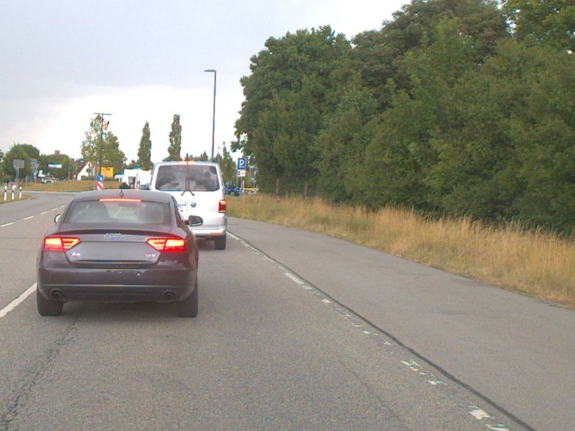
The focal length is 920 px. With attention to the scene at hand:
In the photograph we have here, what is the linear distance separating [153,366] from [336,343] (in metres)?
2.09

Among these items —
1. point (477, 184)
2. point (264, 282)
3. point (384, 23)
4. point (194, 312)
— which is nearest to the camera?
point (194, 312)

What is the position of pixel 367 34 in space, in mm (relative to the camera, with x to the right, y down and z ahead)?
(4908, -10681, 57245)

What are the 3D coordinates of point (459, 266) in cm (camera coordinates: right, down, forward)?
(367, 103, 2020)

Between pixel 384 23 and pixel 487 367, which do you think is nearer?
pixel 487 367

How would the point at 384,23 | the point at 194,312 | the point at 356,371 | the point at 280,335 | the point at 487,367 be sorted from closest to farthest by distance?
the point at 356,371 < the point at 487,367 < the point at 280,335 < the point at 194,312 < the point at 384,23

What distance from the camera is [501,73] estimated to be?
32573 millimetres

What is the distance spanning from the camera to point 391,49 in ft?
180

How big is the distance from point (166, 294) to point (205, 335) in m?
0.70

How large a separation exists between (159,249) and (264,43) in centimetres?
6847

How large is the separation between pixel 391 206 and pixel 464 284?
21.1m

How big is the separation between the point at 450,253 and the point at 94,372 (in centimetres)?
1534

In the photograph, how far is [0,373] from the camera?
7.15 metres

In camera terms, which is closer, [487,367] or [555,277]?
[487,367]

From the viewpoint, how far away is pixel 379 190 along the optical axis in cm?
3754

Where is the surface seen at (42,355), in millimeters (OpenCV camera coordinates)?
(-2158, 1186, 8006)

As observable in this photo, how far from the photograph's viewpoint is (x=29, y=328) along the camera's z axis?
9.33 m

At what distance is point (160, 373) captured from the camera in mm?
7424

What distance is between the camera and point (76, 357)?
26.3ft

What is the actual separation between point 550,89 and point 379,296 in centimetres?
1683

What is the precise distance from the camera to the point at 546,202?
2631 cm

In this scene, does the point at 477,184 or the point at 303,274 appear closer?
the point at 303,274

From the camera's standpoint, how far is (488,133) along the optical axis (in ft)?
102
